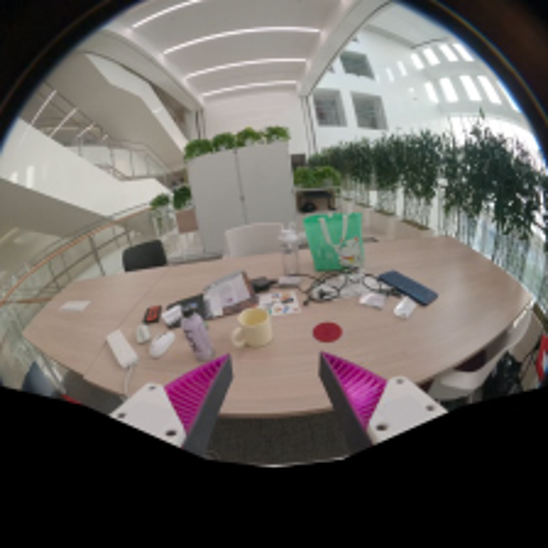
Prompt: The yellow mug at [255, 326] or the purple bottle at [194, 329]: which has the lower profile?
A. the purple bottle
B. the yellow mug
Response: B

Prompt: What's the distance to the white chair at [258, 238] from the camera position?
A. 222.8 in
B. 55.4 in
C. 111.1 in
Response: B

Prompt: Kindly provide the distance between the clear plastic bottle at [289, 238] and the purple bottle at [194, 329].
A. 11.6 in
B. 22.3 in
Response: B

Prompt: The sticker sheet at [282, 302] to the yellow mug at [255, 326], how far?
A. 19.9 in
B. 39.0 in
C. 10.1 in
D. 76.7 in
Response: C

